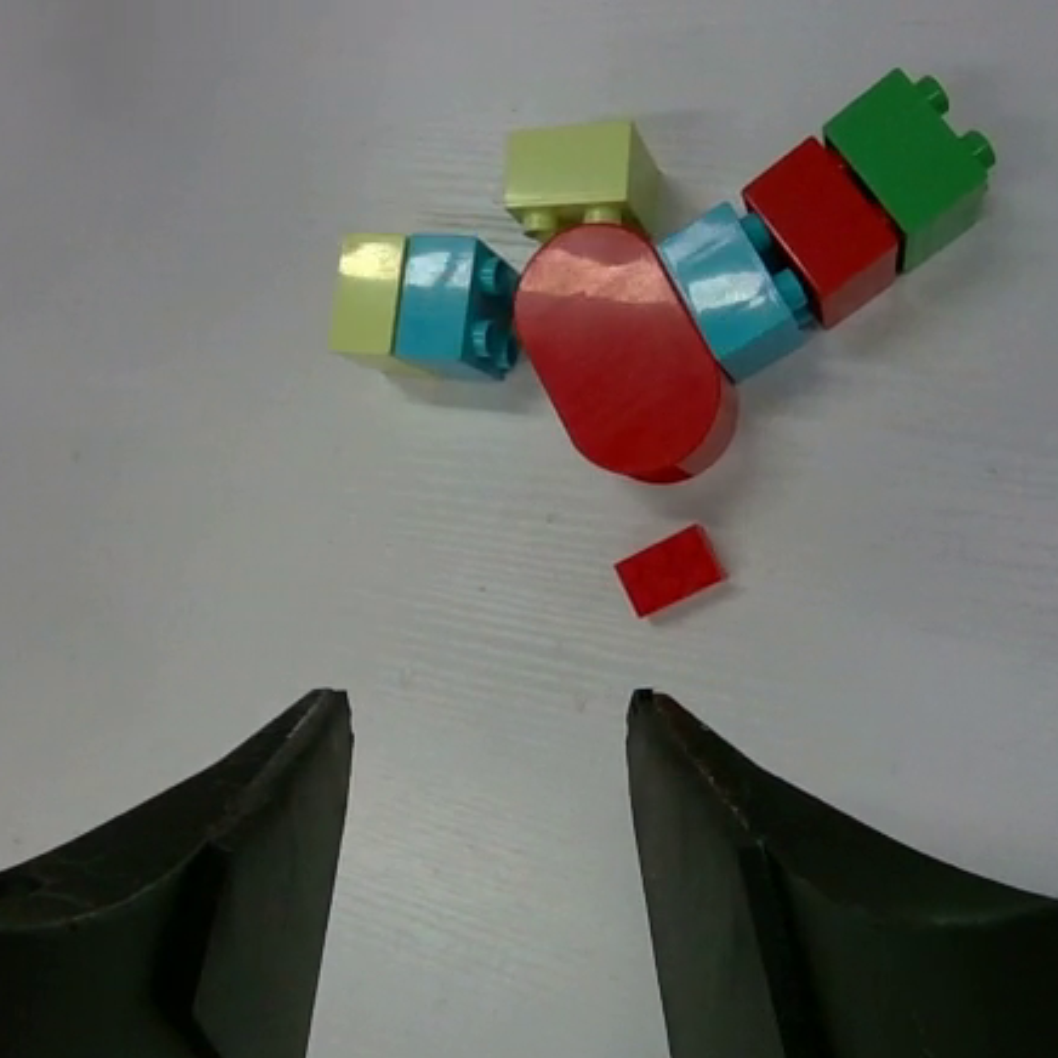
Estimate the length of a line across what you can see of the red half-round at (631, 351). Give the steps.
Physical span ≈ 3.8 cm
Edges: (550, 397), (692, 318)
Span in pixels = √((692 - 550)² + (397 - 318)²) = 162 px
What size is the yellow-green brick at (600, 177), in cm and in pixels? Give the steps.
Physical span ≈ 4.0 cm
Edges: (505, 180), (658, 176)
Span in pixels = √((658 - 505)² + (180 - 176)²) = 153 px
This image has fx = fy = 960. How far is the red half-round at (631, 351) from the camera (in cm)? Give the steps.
Depth = focal length × physical span / span in pixels = 960 × 3.8 / 162 = 22.5 cm
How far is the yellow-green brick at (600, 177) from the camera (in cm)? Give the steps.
Depth = focal length × physical span / span in pixels = 960 × 4.0 / 153 = 25.1 cm
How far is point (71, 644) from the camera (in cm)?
33.1
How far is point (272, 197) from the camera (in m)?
0.297
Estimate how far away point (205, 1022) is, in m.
0.082
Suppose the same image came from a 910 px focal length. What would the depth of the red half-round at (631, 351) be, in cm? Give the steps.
Depth = focal length × physical span / span in pixels = 910 × 3.8 / 162 = 21.3 cm
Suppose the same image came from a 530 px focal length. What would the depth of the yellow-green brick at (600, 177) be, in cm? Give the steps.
Depth = focal length × physical span / span in pixels = 530 × 4.0 / 153 = 13.9 cm
